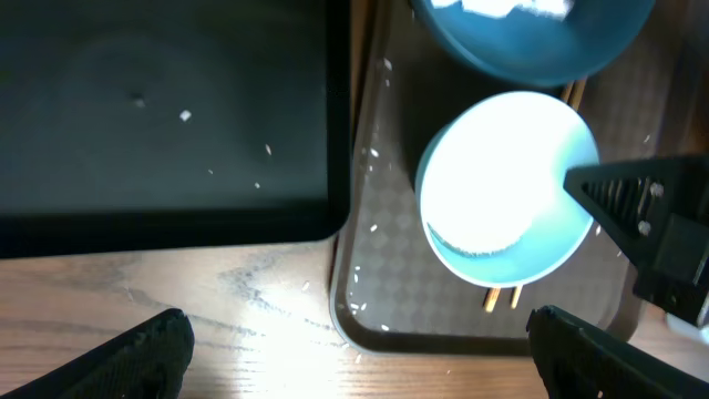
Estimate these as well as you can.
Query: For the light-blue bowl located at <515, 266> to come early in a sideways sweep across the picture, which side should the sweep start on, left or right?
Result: right
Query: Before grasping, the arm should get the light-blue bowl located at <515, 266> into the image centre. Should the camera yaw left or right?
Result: right
